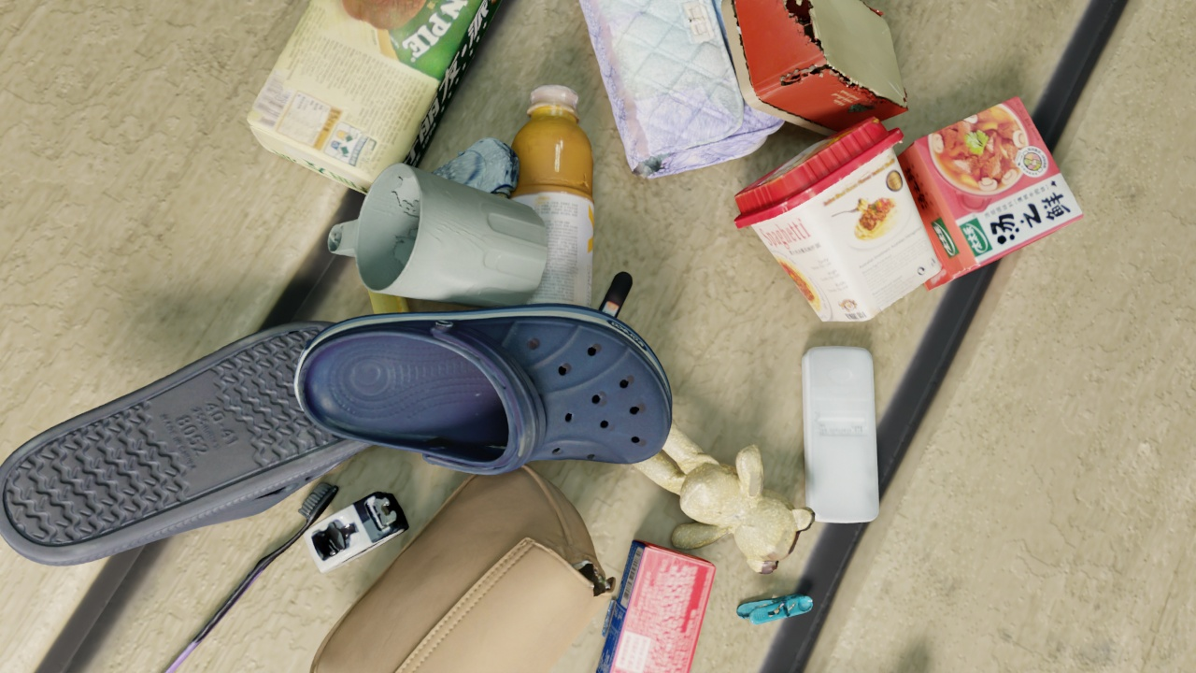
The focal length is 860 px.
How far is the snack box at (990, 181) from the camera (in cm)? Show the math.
Edge pixels: (925, 283), (1082, 212)
Real span: about 14.0 cm
Span in pixels = sqrt((1082 - 925)^2 + (283 - 212)^2) = 172 px
Distance = focal length * real span / span in pixels = 860 * 14.0 / 172 = 70.0 cm
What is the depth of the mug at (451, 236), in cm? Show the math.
Edge pixels: (332, 227), (533, 295)
Real span: about 14.6 cm
Span in pixels = sqrt((533 - 332)^2 + (295 - 227)^2) = 212 px
Distance = focal length * real span / span in pixels = 860 * 14.6 / 212 = 59.2 cm
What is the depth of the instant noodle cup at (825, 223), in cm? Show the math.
Edge pixels: (739, 228), (896, 128)
Real span: about 14.1 cm
Span in pixels = sqrt((896 - 739)^2 + (228 - 128)^2) = 186 px
Distance = focal length * real span / span in pixels = 860 * 14.1 / 186 = 65.2 cm
